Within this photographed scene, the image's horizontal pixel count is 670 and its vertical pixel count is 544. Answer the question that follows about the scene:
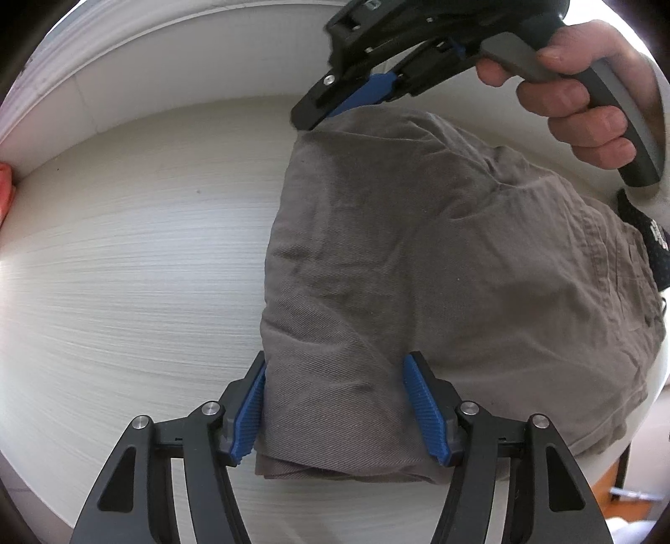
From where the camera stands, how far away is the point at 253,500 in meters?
0.120

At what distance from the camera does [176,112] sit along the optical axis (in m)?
0.240

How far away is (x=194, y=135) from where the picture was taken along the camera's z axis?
227 millimetres

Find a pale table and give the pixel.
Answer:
(125, 272)

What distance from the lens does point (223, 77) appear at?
0.212 m
